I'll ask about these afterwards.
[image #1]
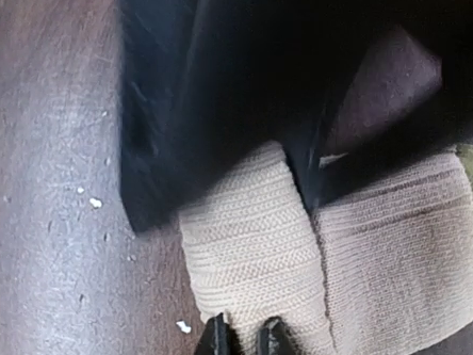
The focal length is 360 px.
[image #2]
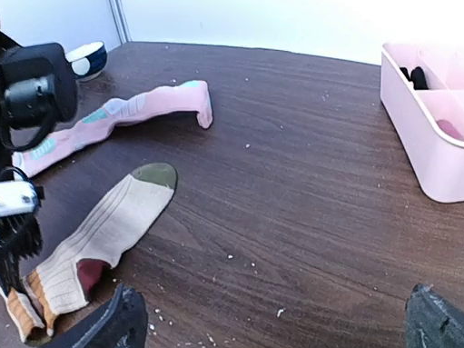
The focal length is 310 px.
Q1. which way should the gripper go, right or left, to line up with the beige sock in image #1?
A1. right

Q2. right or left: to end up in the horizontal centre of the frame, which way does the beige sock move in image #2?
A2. right

